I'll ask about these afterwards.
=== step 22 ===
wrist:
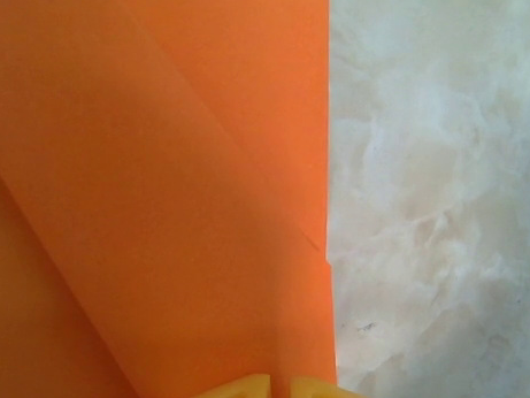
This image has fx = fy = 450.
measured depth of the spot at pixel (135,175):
7 cm
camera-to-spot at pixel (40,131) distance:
6 cm
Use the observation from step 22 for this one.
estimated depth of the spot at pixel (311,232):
9 cm
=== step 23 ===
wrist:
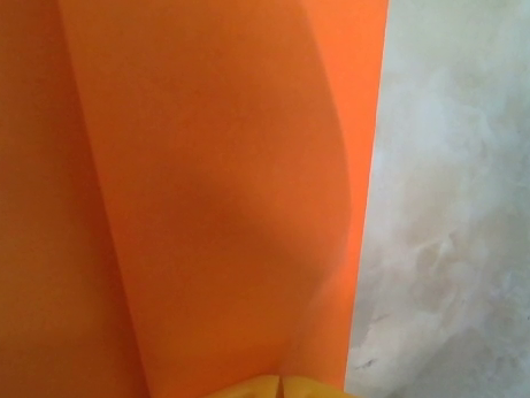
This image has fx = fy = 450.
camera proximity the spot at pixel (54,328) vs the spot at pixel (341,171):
the spot at pixel (54,328)
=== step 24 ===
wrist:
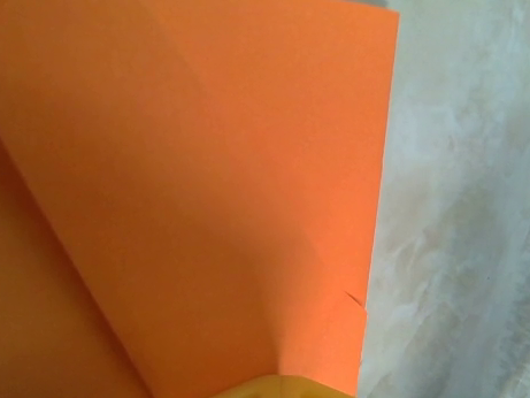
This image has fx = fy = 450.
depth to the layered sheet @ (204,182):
7 cm
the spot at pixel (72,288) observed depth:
6 cm
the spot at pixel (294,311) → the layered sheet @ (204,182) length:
4 cm
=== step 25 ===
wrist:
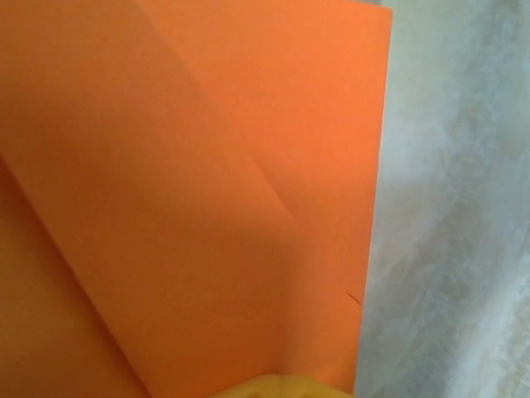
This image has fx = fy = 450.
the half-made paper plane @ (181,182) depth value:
7 cm
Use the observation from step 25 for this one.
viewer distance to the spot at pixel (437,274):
14 cm
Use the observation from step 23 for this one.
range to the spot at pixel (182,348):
8 cm
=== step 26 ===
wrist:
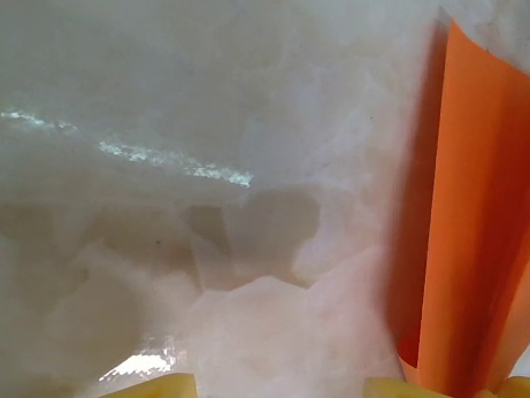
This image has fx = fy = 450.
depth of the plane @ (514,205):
17 cm
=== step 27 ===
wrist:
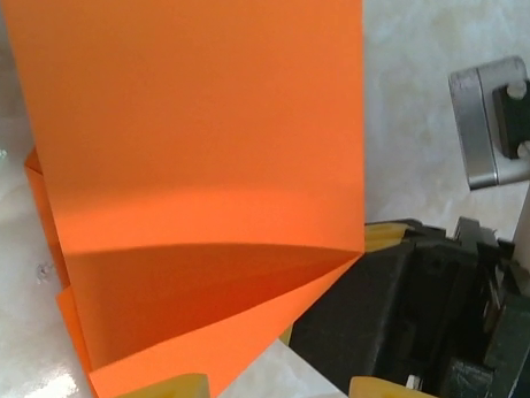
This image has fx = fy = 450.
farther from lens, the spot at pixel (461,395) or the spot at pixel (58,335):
the spot at pixel (58,335)
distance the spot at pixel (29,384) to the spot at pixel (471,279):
15 cm
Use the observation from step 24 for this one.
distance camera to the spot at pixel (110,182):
6 cm
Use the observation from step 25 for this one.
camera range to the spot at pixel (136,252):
7 cm
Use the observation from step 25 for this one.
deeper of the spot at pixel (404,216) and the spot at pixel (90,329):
the spot at pixel (404,216)
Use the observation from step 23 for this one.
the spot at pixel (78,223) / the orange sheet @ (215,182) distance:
2 cm
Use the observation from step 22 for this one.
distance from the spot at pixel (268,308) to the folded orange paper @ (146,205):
3 cm
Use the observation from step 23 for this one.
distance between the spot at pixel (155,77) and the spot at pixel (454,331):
11 cm
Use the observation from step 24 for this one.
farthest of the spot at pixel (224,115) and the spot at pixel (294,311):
the spot at pixel (294,311)
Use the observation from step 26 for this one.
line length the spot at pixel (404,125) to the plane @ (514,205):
7 cm
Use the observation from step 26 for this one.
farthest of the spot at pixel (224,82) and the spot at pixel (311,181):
the spot at pixel (311,181)
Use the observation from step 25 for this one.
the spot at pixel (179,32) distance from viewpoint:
6 cm
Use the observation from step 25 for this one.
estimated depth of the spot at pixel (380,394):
13 cm
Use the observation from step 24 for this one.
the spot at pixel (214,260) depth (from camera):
7 cm
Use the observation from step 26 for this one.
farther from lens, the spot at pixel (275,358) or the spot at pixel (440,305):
the spot at pixel (440,305)
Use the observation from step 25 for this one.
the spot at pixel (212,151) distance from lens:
7 cm
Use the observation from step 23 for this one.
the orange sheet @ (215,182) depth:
8 cm
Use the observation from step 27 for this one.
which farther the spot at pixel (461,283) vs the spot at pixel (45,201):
the spot at pixel (45,201)
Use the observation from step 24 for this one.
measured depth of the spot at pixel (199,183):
7 cm
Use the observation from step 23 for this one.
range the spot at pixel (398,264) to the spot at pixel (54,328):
8 cm
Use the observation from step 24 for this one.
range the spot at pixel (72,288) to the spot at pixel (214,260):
2 cm
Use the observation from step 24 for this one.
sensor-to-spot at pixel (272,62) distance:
7 cm
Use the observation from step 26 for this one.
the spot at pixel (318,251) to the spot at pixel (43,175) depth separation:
5 cm
